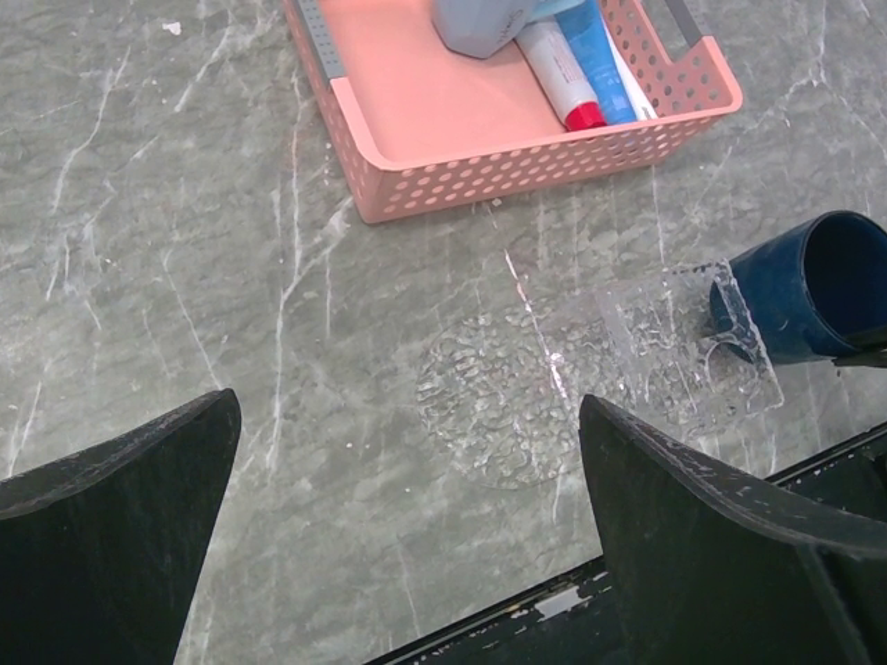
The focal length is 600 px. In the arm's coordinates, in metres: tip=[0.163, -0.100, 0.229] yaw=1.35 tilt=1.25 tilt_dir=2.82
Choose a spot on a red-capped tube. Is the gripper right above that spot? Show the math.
Red-capped tube: pixel (557, 76)
Where the gripper would land: (312, 490)
Gap right in the image ≈ 0.161 m
Gap up in the image ≈ 0.316 m
Image right, in the arm's axes = (cos(yaw), sin(yaw)) = (cos(1.35), sin(1.35)) = (0.219, 0.976)
Image up, in the arm's axes = (-sin(yaw), cos(yaw)) = (-0.976, 0.219)
Move = gap right × image right + gap up × image up = 0.161 × (0.219, 0.976) + 0.316 × (-0.976, 0.219) = (-0.273, 0.226) m
New position = tip + move = (0.163, -0.100) + (-0.273, 0.226) = (-0.110, 0.126) m
Length of the move = √((-0.273)² + 0.226²) = 0.354 m
Lined up (within 0.02 m)? 0.354 ≥ 0.02, so no
